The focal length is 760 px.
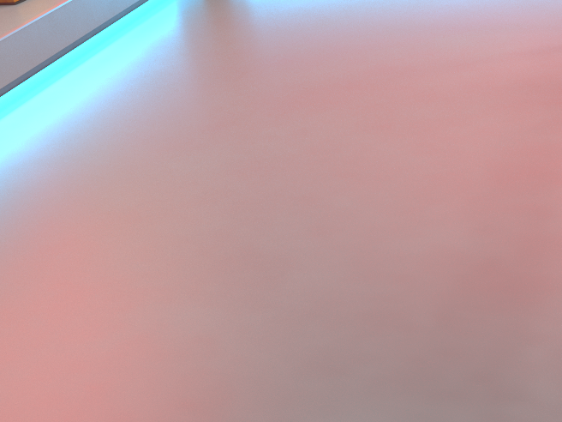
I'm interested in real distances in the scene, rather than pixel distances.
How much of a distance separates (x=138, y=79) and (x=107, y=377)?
160 cm

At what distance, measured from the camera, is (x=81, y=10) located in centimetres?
302

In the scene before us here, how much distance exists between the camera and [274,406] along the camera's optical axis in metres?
1.22

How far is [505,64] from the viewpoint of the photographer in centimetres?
220

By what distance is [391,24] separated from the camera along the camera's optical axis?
8.86ft

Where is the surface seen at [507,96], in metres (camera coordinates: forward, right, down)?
(2.02, 0.60, -0.30)

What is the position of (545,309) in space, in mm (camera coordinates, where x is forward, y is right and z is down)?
(1292, 446, 166)

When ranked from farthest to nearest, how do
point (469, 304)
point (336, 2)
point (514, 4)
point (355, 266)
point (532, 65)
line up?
1. point (336, 2)
2. point (514, 4)
3. point (532, 65)
4. point (355, 266)
5. point (469, 304)

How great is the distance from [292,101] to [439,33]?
61 cm

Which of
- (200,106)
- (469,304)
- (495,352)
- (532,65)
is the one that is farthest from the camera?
(200,106)

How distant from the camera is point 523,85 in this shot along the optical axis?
2057 millimetres

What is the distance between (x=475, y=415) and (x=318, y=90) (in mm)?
1374

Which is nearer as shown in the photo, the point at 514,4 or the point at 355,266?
the point at 355,266

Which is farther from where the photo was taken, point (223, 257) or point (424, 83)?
point (424, 83)

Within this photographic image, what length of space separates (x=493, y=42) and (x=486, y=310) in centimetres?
129

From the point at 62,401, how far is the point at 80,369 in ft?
0.27

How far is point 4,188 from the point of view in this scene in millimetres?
2164

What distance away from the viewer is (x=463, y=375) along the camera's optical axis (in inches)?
47.3

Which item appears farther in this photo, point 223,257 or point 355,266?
point 223,257

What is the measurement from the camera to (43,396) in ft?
4.44

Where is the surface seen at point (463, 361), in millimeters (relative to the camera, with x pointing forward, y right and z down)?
(1226, 292, 241)

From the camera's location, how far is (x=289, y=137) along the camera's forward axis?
207 cm

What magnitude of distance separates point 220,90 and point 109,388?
1.35 m
